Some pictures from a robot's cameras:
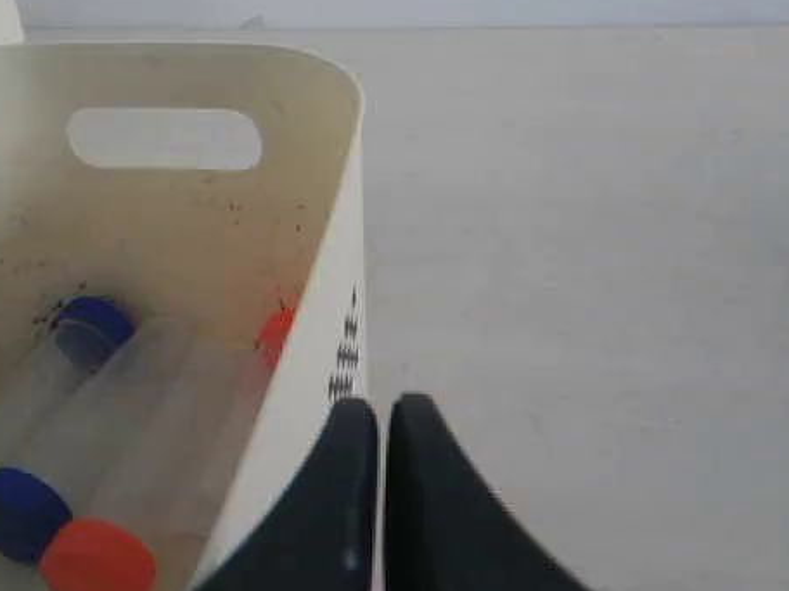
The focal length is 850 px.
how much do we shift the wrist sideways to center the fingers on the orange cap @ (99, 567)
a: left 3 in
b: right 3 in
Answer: a
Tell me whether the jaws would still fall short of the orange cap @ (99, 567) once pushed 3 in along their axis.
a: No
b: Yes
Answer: b
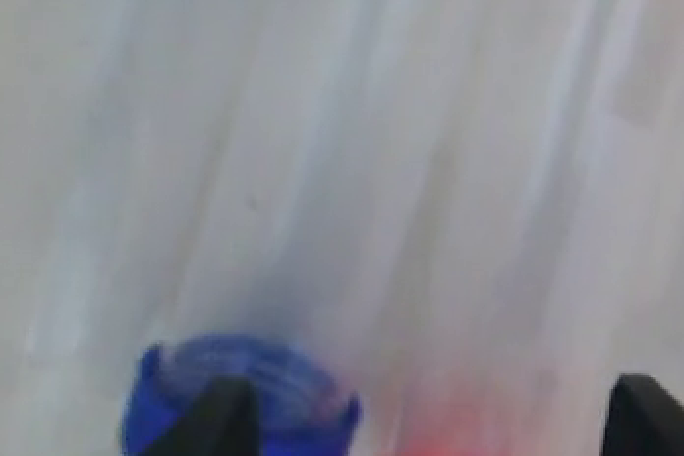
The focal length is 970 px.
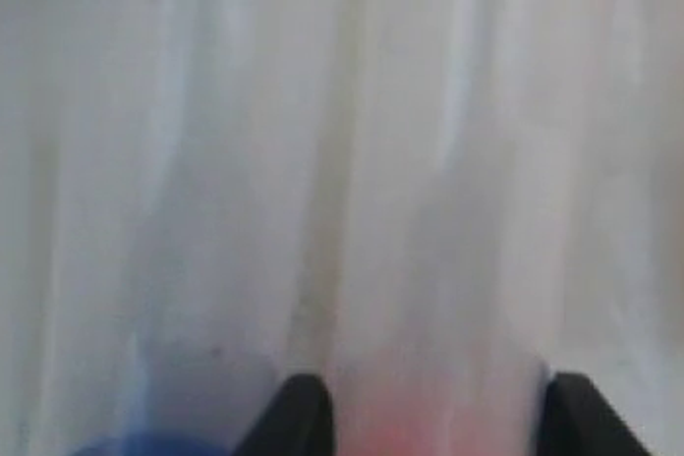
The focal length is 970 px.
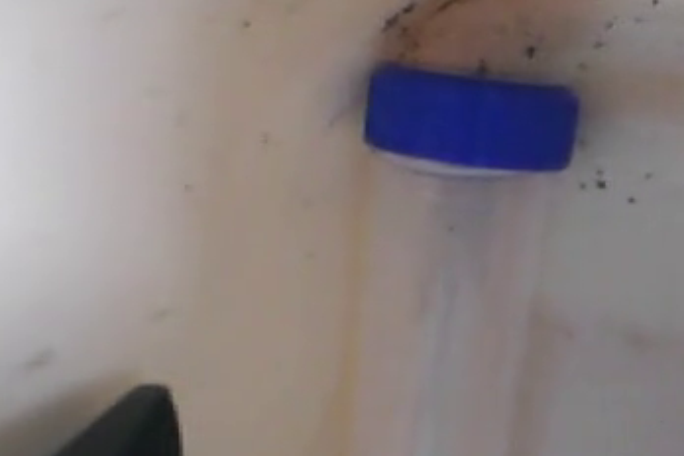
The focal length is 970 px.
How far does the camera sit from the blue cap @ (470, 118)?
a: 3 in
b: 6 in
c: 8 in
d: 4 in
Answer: b
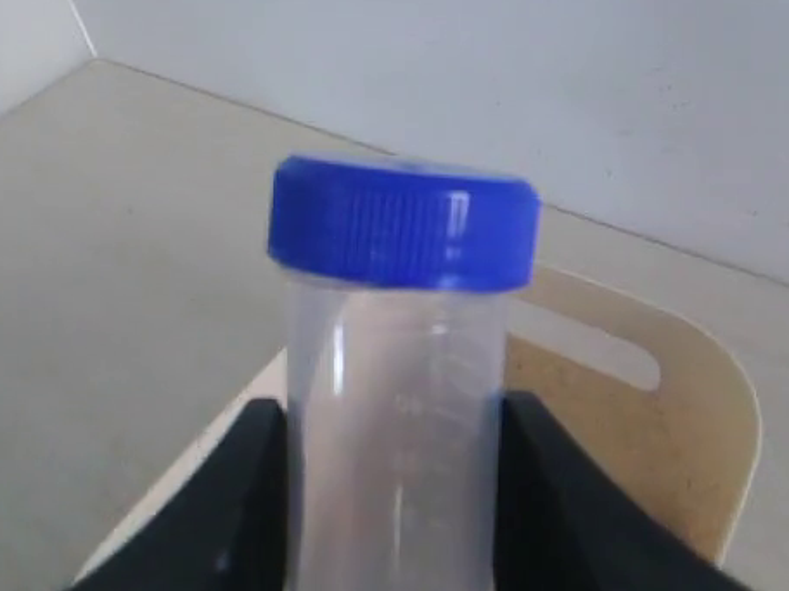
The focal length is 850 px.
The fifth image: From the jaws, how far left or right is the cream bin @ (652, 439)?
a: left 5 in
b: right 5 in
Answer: b
